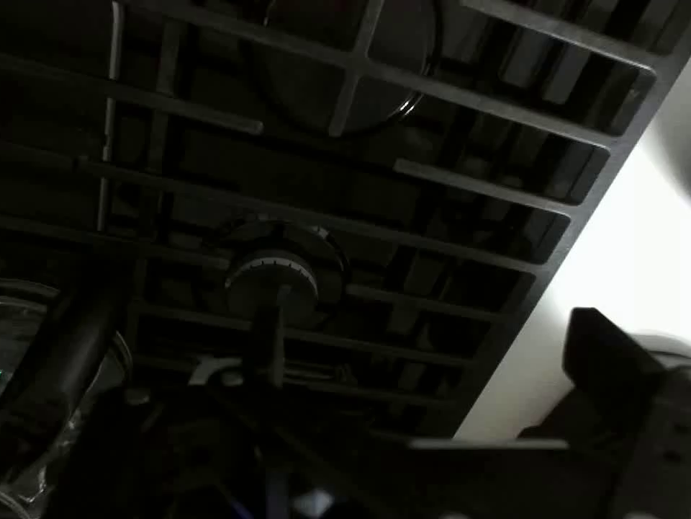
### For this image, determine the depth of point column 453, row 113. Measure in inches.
approximately 14.4 inches

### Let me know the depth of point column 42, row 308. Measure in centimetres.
approximately 33.6 centimetres

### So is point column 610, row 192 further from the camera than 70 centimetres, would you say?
no

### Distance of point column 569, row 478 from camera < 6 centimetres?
no

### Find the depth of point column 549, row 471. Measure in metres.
approximately 0.090 metres

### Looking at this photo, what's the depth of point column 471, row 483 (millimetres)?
approximately 85 millimetres

